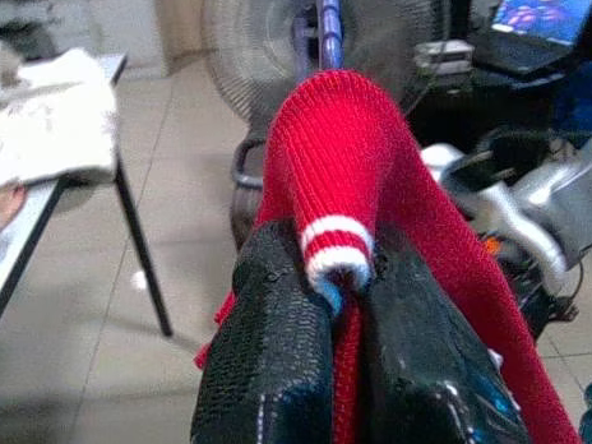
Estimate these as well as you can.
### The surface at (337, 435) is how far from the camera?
About 6.4 centimetres.

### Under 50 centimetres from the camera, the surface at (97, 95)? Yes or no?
no

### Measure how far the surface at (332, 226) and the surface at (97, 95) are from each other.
Around 76.6 centimetres, point to point.

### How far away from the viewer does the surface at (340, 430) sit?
Roughly 6.4 centimetres from the viewpoint.

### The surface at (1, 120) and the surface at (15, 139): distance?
~7.2 centimetres

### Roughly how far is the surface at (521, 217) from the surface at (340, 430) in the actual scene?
Around 29.3 centimetres.

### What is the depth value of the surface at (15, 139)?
63.7 centimetres or so.

